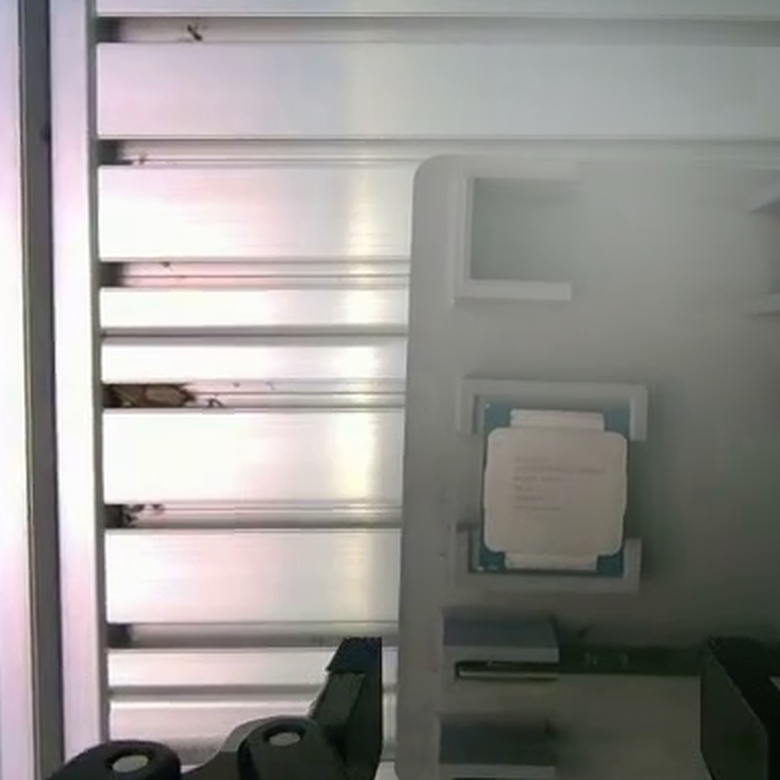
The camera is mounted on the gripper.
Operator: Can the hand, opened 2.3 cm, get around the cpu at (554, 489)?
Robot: No.
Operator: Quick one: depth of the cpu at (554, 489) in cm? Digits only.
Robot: 24.5
